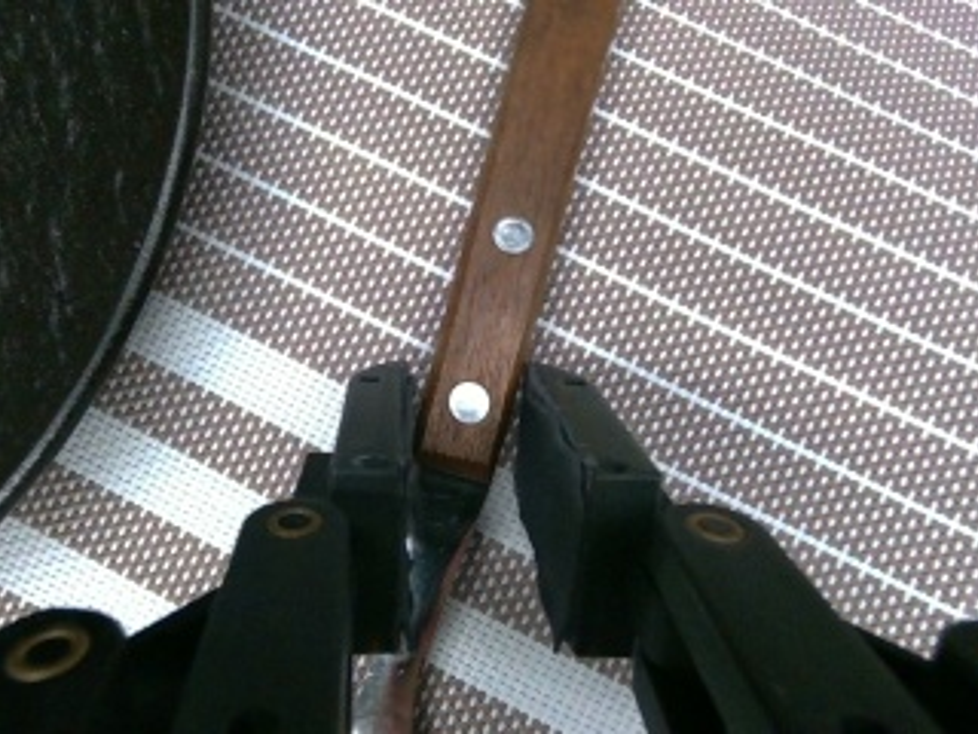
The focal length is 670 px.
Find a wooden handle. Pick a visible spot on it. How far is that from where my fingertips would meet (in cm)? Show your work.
Where the fingertips would meet: at (451, 417), depth ~ 11.2 cm
Wooden handle: at (475, 350), depth ~ 9.2 cm
Ahead = object depth - fingertip depth = 9.2 - 11.2 = -2.0 cm
Right of the fingertips ~ 0.2 cm
Down from the fingertips ~ -1.1 cm
Total distance = sqrt(ahead**2 + right**2 + down**2) = sqrt((-2.0)**2 + 0.2**2 + (-1.1)**2) = 2.3 cm
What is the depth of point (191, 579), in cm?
11.1
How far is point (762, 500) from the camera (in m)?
0.109
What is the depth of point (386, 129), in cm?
11.7
